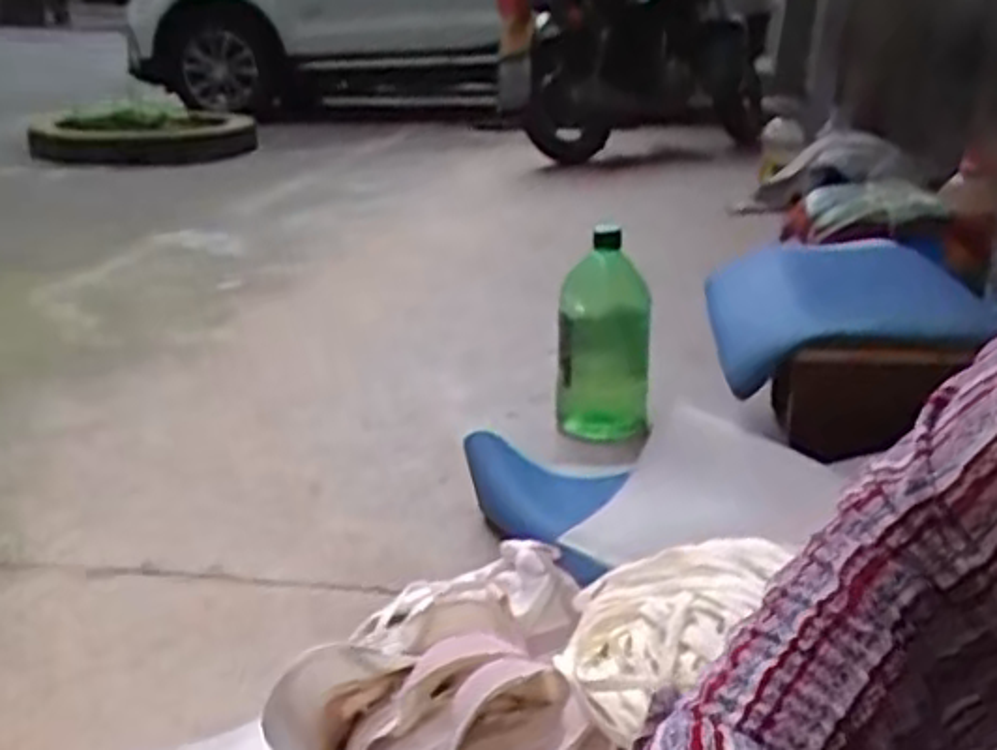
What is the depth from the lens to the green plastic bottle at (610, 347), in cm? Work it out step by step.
Edge pixels: (605, 224), (601, 443)
Actual size across the line of sight ≈ 37.4 cm
Size in pixels = √((605 - 601)² + (443 - 224)²) = 219 px
Focal length ≈ 1060 px
Depth = focal length · actual size / size in pixels = 1060 · 37.4 / 219 = 181.0 cm
